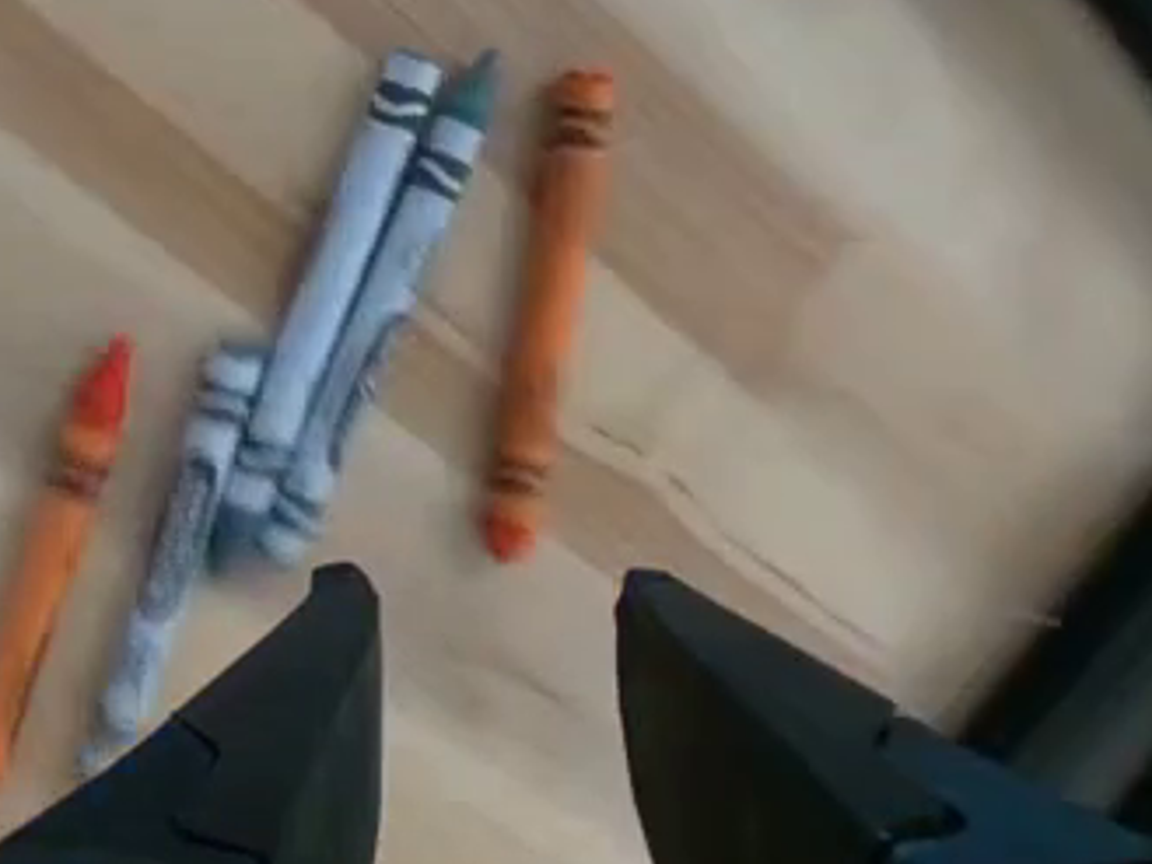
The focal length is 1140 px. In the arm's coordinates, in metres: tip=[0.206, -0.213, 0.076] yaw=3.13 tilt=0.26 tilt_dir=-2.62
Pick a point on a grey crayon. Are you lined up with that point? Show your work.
Grey crayon: pixel (383, 141)
Going straight down, the gripper lands at: (352, 415)
Offset right in the image ≈ 0.004 m
Offset up in the image ≈ 0.045 m
Image right, in the arm's axes = (cos(yaw), sin(yaw)) = (cos(3.13), sin(3.13)) = (-1.000, 0.012)
Image up, in the arm's axes = (-sin(yaw), cos(yaw)) = (-0.012, -1.000)
Move = offset right * image right + offset up * image up = 0.004 * (-1.000, 0.012) + 0.045 * (-0.012, -1.000) = (-0.005, -0.045) m
Goal = tip + move = (0.206, -0.213) + (-0.005, -0.045) = (0.201, -0.258) m
Distance to move = sqrt((-0.005)^2 + (-0.045)^2) = 0.045 m
Lined up (within 0.02 m)? 0.045 >= 0.02, so no
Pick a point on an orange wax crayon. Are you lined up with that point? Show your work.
Orange wax crayon: pixel (572, 180)
Going straight down, the gripper lands at: (352, 415)
Offset right in the image ≈ 0.037 m
Offset up in the image ≈ 0.039 m
Image right, in the arm's axes = (cos(yaw), sin(yaw)) = (cos(3.13), sin(3.13)) = (-1.000, 0.012)
Image up, in the arm's axes = (-sin(yaw), cos(yaw)) = (-0.012, -1.000)
Move = offset right * image right + offset up * image up = 0.037 * (-1.000, 0.012) + 0.039 * (-0.012, -1.000) = (-0.037, -0.039) m
Goal = tip + move = (0.206, -0.213) + (-0.037, -0.039) = (0.169, -0.252) m
Distance to move = sqrt((-0.037)^2 + (-0.039)^2) = 0.054 m
Lined up (within 0.02 m)? 0.054 >= 0.02, so no
